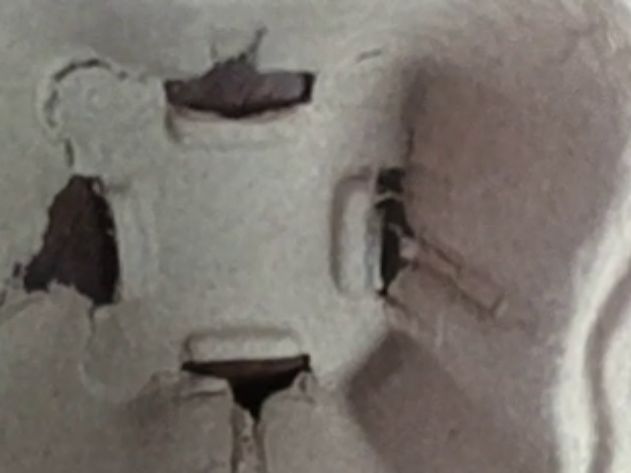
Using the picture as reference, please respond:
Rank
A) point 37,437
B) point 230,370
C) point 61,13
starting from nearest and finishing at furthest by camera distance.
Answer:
point 61,13, point 37,437, point 230,370

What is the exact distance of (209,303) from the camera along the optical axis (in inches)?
4.40

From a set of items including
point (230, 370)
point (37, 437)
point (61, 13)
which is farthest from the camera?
point (230, 370)

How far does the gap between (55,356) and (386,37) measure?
6.6 cm

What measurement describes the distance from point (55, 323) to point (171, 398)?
0.024 meters

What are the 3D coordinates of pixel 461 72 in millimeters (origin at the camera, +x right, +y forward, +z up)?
(20, 89, 22)

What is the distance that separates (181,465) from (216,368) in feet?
0.068

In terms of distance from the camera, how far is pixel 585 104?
0.070 meters

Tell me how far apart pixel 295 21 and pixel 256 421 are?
0.070 m

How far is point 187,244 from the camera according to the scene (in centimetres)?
10.9

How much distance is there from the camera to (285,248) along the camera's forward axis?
11.1 centimetres

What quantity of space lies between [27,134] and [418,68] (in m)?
0.056

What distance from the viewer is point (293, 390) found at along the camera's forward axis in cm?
11.4

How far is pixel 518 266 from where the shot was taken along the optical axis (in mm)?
81

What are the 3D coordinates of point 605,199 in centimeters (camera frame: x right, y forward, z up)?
(3.1, 7.0, 0.4)

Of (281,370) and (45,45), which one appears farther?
(281,370)

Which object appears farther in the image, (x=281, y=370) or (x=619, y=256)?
(x=281, y=370)

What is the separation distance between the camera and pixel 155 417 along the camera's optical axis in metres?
0.106

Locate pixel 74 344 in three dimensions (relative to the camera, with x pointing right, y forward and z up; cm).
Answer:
(-3.8, 10.2, -1.7)

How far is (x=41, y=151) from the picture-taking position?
91 millimetres

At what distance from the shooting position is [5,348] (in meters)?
0.084

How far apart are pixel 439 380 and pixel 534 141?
42 millimetres

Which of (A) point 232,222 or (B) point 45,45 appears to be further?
(A) point 232,222
